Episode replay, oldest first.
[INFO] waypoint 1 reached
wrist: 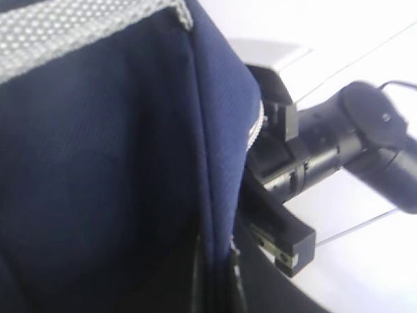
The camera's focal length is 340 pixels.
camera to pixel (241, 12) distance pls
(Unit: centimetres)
Close to 69.9 cm.
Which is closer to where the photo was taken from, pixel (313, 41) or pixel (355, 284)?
It looks like pixel (313, 41) is nearer.
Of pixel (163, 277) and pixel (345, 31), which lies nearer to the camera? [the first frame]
Closer: pixel (163, 277)
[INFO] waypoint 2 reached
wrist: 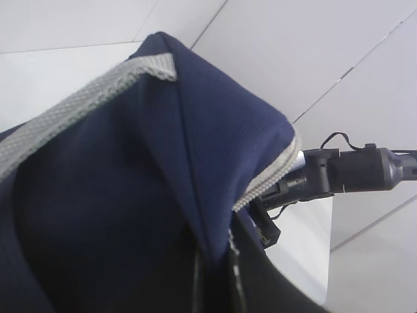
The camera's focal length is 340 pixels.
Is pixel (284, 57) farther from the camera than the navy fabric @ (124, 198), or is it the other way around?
My answer is pixel (284, 57).
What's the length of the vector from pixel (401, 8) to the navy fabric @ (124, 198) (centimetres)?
About 77.7 cm, straight-line.
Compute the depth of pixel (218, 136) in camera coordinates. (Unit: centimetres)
Somewhere near 10.3 cm.
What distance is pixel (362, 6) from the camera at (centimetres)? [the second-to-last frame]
64.4 cm or so.
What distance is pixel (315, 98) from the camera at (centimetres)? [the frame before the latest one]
It's about 71.0 cm away.
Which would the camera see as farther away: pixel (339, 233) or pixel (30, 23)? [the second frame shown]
My answer is pixel (339, 233).
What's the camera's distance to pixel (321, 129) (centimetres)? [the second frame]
About 82.8 cm.
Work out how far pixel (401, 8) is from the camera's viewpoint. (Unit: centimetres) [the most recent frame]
Looks like 69.1 cm.
